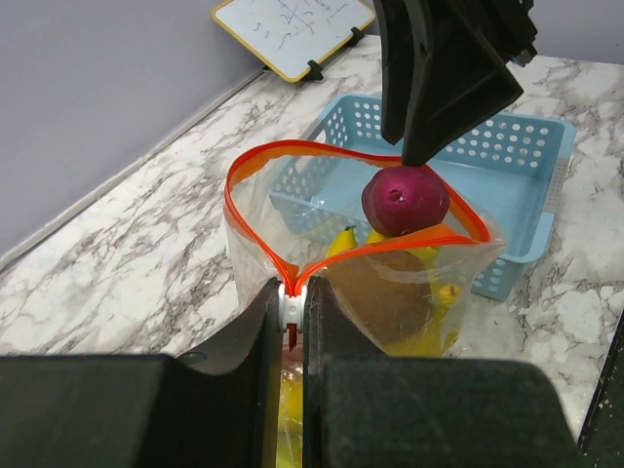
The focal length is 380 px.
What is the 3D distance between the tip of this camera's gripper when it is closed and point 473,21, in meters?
0.16

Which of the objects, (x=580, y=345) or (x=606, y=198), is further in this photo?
(x=606, y=198)

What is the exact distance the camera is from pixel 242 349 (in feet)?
0.26

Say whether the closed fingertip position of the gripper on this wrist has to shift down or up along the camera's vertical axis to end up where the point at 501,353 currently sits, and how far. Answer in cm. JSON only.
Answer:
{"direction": "down", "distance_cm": 8.8}

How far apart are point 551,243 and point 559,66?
38.1cm

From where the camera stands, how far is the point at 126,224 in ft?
1.90

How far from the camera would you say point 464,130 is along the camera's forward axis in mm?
240

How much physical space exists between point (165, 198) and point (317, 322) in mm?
565

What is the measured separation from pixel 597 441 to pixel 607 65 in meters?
0.58

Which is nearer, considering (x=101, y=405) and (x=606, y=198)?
(x=101, y=405)

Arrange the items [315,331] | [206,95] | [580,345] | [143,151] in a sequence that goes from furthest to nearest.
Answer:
[206,95] > [143,151] > [580,345] > [315,331]

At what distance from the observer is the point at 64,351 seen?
1.482 ft

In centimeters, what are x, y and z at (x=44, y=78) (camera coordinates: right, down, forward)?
(-39.6, -23.4, 55.1)

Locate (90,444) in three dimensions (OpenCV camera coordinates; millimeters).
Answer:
(-17, 16, 29)

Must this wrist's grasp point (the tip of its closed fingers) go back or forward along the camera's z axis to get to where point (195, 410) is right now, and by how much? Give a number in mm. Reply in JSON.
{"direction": "back", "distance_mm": 114}

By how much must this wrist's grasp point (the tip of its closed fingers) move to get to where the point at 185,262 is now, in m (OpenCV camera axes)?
(-0.165, 0.013, 0.357)

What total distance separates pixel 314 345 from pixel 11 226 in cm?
69.7

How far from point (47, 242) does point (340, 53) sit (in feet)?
2.14

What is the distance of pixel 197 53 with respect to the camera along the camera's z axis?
719 mm

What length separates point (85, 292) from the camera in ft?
1.66

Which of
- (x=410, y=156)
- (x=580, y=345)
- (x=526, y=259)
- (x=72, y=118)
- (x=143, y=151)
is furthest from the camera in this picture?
(x=143, y=151)

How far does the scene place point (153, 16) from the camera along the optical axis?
634mm

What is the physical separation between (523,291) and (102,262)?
0.54 metres

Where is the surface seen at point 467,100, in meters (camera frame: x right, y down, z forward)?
(0.091, -0.083, 0.227)

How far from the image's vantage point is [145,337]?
442 millimetres

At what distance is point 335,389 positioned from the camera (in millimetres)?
31

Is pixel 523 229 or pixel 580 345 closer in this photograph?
pixel 580 345
